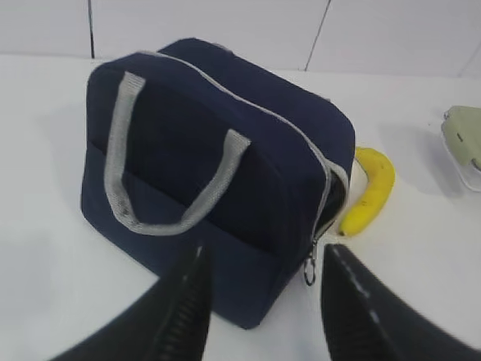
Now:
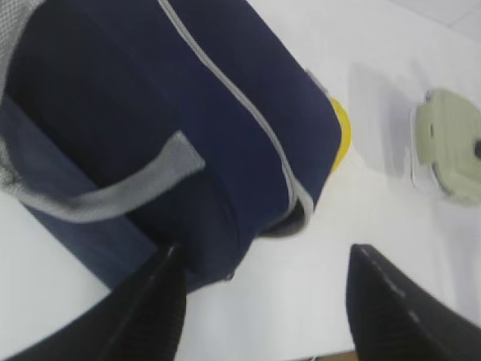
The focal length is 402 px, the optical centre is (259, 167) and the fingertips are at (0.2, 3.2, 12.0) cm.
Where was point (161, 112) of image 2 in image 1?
[218, 124]
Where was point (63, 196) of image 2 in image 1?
[171, 221]
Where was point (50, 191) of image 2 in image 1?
[162, 222]
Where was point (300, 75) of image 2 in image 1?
[307, 94]
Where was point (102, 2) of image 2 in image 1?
[170, 76]
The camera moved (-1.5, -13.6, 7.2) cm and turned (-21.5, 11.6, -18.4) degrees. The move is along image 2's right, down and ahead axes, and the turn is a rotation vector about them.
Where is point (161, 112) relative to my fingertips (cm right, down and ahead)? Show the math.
In image 1: (218, 124)
Lens distortion: small
Without the rotation = (218, 124) rotated by (21.5, -11.6, 18.4) degrees = (168, -75)
Disparity in y = -75 − 112 = -187 px
Pixels from centre = -75 − 167 = -242 px
Depth = (focal length × move down − pixels from centre × move ahead) / disparity = (402 × (-13.6) − (-242) × 7.2) / (-187) = (-5467.2 − (-1742.4)) / (-187) = -3724.8 / (-187) = 19.9 cm
Right of the camera = (x − centre x) × depth / focal length = (161 − 259) × 19.9 / 402 = -4.9 cm
Down from the camera = (y − centre y) × depth / focal length = (112 − 167) × 19.9 / 402 = -2.7 cm
From the fingertips = (right, down, depth) − fingertips = (-4.9, -2.7, 19.9) − (0.2, 3.2, 12.0) = (-5.1, -5.9, 7.9) cm
Would closing now pinch that exact spot? no
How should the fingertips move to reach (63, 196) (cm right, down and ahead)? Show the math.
In image 1: (171, 221)
Lens distortion: small
Without the rotation = (171, 221) rotated by (21.5, -11.6, 18.4) degrees = (88, 20)
Disparity in y = 20 − 196 = -176 px
Pixels from centre = 20 − 167 = -147 px
Depth = (focal length × move down − pixels from centre × move ahead) / disparity = (402 × (-13.6) − (-147) × 7.2) / (-176) = (-5467.2 − (-1058.4)) / (-176) = -4408.8 / (-176) = 25.1 cm
Right of the camera = (x − centre x) × depth / focal length = (63 − 259) × 25.1 / 402 = -12.2 cm
Down from the camera = (y − centre y) × depth / focal length = (196 − 167) × 25.1 / 402 = 1.8 cm
From the fingertips = (right, down, depth) − fingertips = (-12.2, 1.8, 25.1) − (0.2, 3.2, 12.0) = (-12.4, -1.4, 13.1) cm
Would closing now pinch that exact spot? no
